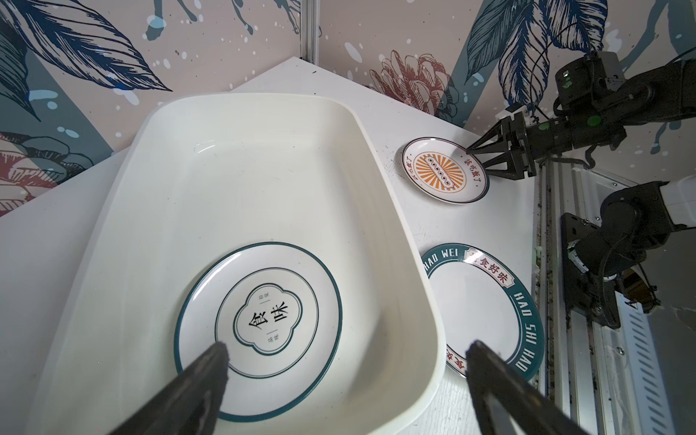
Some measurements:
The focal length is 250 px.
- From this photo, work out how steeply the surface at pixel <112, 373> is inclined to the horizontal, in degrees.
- About 83 degrees.
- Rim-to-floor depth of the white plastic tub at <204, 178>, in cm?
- About 8.7 cm.
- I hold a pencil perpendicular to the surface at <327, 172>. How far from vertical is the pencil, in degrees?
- About 3 degrees.
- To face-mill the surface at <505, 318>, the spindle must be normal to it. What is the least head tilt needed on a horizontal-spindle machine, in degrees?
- About 87 degrees.
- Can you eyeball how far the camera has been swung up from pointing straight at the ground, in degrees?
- About 37 degrees.
